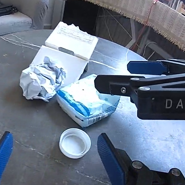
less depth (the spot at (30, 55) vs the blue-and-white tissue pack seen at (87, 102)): the blue-and-white tissue pack seen at (87, 102)
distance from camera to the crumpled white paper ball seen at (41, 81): 16.2 cm
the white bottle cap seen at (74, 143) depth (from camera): 14.6 cm
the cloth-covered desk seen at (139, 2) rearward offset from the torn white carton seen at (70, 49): 56.8 cm
